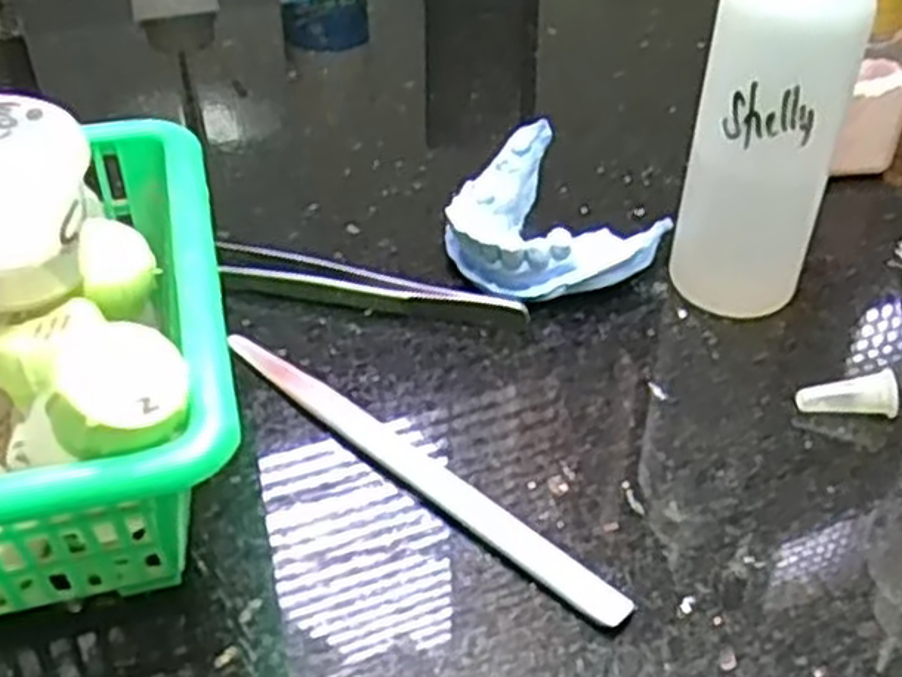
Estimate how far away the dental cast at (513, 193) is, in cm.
32.8
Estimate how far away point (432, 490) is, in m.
0.259
